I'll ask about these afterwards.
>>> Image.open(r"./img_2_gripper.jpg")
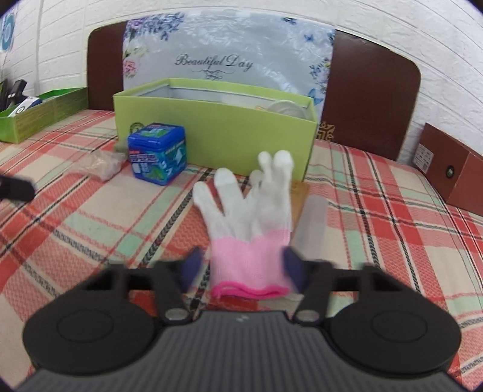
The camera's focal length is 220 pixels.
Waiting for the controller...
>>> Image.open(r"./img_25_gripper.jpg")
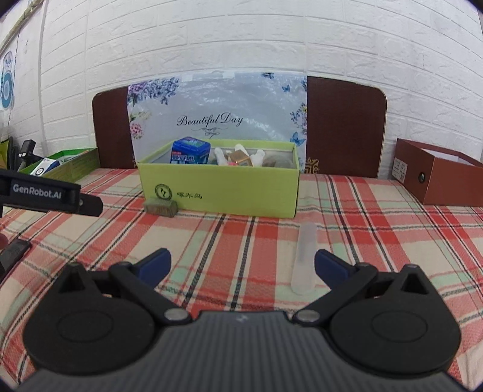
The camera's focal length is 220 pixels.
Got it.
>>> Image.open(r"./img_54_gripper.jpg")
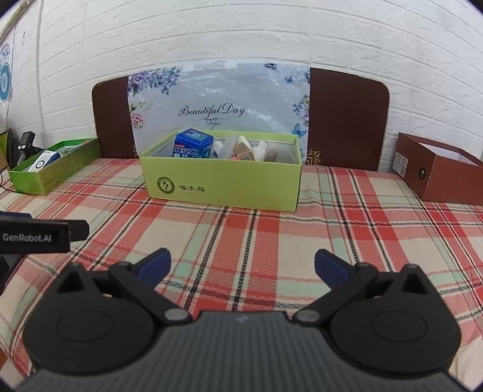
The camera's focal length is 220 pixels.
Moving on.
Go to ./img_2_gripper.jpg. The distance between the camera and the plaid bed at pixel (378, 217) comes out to 24.3 centimetres.
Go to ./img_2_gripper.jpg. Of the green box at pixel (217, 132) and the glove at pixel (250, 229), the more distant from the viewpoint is the green box.
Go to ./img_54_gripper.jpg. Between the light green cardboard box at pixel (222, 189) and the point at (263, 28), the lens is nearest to the light green cardboard box at pixel (222, 189).
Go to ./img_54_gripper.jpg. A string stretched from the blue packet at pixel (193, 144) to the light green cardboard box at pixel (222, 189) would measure 8.6 centimetres.
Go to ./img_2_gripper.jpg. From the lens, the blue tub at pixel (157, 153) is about 22.1 centimetres away.
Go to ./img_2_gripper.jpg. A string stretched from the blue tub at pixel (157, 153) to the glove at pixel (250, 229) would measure 12.6 centimetres.
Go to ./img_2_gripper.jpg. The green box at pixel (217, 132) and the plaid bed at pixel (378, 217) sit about 22.2 centimetres from each other.
